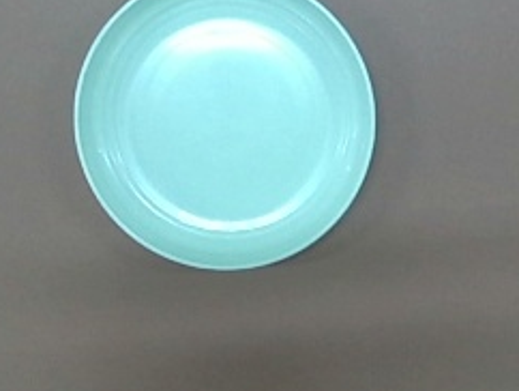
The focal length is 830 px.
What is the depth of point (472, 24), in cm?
55.8
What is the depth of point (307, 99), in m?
0.563
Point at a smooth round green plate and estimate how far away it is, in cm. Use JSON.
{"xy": [226, 108], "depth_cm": 56.5}
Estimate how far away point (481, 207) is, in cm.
57.7
